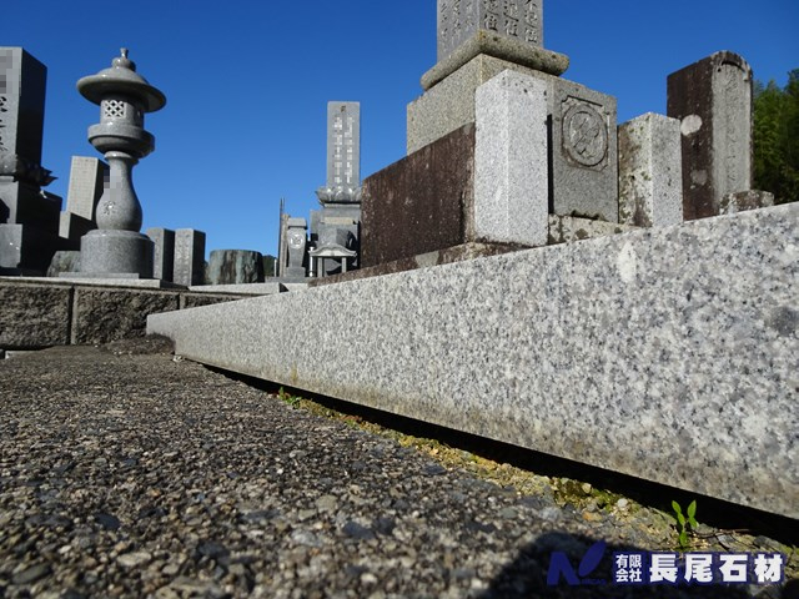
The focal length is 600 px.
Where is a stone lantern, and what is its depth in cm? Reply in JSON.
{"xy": [120, 156], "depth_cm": 378.4}
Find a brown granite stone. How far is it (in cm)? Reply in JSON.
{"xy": [713, 130], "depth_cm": 227.2}
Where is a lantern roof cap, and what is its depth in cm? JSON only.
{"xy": [121, 84], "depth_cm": 370.4}
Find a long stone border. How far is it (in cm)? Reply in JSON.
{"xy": [562, 350], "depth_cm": 98.1}
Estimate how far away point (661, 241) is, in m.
0.919
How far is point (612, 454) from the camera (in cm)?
94.6
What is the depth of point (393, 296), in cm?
120.2
